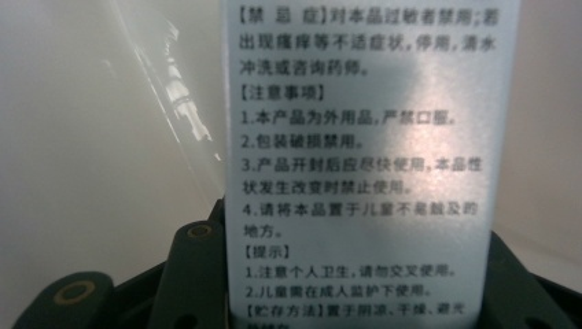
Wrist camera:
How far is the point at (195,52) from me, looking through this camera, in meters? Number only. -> 0.172
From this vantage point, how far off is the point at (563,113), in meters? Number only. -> 0.187
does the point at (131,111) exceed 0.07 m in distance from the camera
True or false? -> true
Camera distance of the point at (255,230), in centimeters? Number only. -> 5.9
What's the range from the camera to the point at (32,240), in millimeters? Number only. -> 181
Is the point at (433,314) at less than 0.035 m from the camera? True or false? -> false
